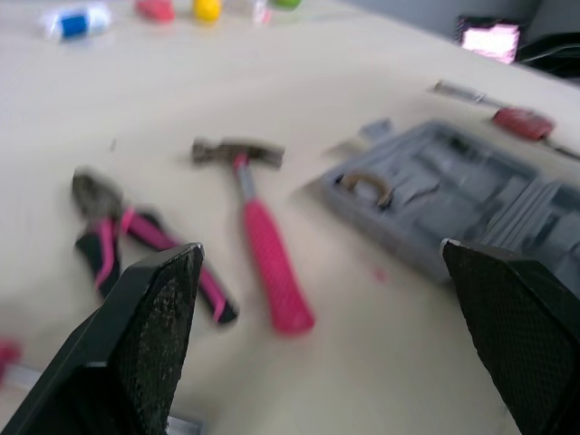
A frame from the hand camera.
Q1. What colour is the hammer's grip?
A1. Pink

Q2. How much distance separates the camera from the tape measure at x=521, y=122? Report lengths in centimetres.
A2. 43.4

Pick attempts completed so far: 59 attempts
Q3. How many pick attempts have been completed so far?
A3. 59 attempts

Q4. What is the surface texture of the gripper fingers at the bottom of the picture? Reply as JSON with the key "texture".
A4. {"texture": "ridged"}

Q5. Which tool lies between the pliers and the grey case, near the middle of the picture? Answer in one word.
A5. Hammer

